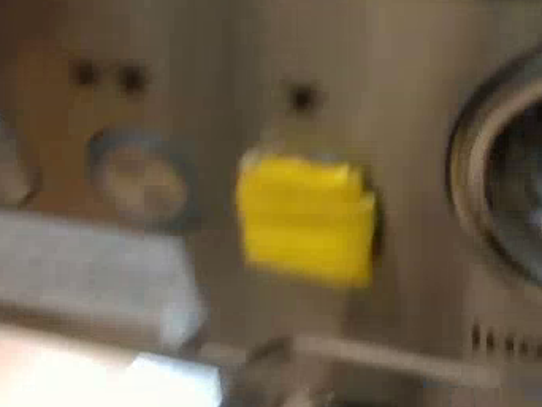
The range from the camera to the surface at (57, 76) is 151 mm.
The surface at (2, 197) sits 172 mm from the camera.
The surface at (312, 371) is at a depth of 177 mm.
Of the surface at (501, 293) and the surface at (154, 303), the one with the larger depth is the surface at (154, 303).
